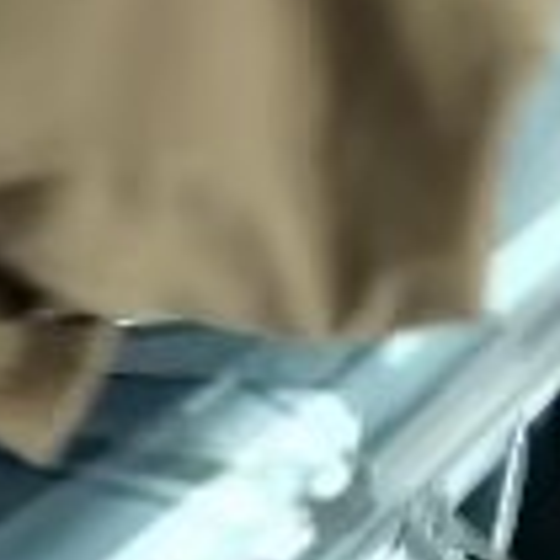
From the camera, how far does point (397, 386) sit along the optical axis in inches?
22.13

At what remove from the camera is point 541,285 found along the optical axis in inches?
26.91

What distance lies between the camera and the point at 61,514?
0.380 meters

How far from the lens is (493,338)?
67.2cm

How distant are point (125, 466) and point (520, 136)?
11.57 inches

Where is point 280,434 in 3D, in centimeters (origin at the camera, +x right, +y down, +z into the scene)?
(0.0, 5.9, 48.5)

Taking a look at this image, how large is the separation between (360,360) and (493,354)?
0.571 ft

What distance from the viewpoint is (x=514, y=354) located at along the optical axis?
0.699 m

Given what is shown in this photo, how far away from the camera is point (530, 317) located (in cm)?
70.9

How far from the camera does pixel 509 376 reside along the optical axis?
0.691 metres

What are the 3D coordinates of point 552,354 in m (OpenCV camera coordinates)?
(0.151, 0.042, 0.724)

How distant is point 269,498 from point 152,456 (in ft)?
0.292

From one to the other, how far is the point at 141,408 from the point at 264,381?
0.237ft

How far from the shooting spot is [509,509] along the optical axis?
709 mm

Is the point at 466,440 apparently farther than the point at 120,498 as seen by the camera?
Yes

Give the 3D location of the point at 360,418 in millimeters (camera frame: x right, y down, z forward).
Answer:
(34, 58, 541)

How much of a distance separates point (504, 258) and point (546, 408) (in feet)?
0.349

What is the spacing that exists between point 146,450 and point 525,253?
0.983 ft

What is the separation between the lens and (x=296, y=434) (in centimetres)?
49.6
